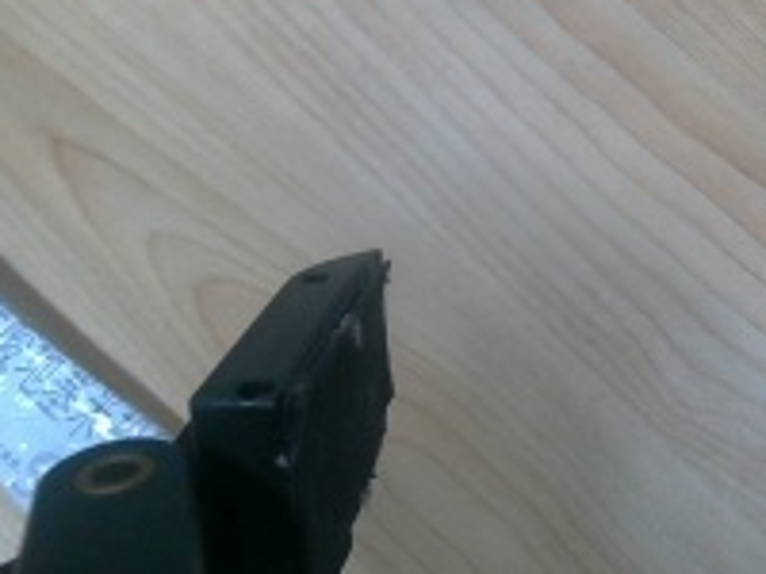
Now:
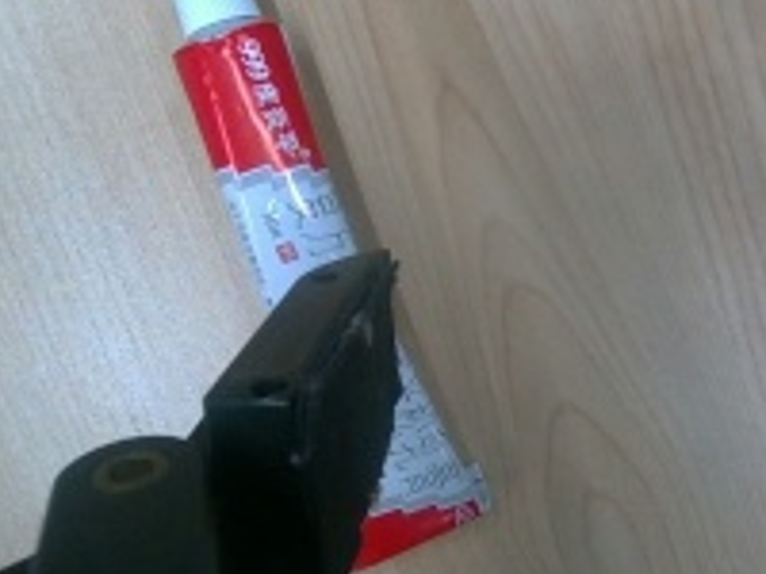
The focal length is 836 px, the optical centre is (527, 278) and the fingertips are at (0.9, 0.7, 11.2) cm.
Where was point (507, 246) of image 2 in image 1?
[177, 252]
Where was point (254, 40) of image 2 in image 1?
out of view
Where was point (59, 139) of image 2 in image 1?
out of view
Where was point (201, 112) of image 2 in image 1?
out of view
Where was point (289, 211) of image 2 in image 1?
out of view
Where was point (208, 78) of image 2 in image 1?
out of view
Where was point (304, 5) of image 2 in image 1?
out of view
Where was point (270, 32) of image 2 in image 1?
out of view
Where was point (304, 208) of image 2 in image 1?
out of view
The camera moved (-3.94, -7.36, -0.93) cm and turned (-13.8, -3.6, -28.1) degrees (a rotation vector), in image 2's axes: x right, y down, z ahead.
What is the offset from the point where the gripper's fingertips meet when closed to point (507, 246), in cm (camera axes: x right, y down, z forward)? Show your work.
In image 1: (177, 252)
Lens distortion: small
With the camera's turn undone = (177, 252) rotated by (13.8, 3.6, 28.1) degrees = (321, -103)
Parallax in y = -103 - 246 = -349 px
Pixels from centre = -103 - 278 = -381 px
Depth = (focal length · move down - pixels from centre · move ahead) / parallax = (836 · (-7.36) - (-381) · (-0.93)) / (-349) = (-6152.96 - 354.33) / (-349) = -6507.29 / (-349) = 18.6 cm
Right of the camera = (x - centre x) · depth / focal length = (507 - 527) · 18.6 / 836 = -0.4 cm
Down from the camera = (y - centre y) · depth / focal length = (246 - 278) · 18.6 / 836 = -0.7 cm
Offset = (right, down, depth) - fingertips = (-0.4, -0.7, 18.6) - (0.9, 0.7, 11.2) = (-1.3, -1.4, 7.4) cm
If I closed now, would that point be between the fingertips? no
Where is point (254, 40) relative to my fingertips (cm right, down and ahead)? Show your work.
In image 1: out of view, so can't triangulate
Estimated depth ≈ 15.4 cm
Right of the camera = (x - centre x) · depth / focal length = (254 - 527) · 15.4 / 836 = -5.0 cm
Down from the camera = (y - centre y) · depth / focal length = (40 - 278) · 15.4 / 836 = -4.4 cm
Offset = (right, down, depth) - fingertips = (-5.0, -4.4, 15.4) - (0.9, 0.7, 11.2) = (-5.9, -5.1, 4.2) cm
If I closed now, would that point be between the fingertips? no
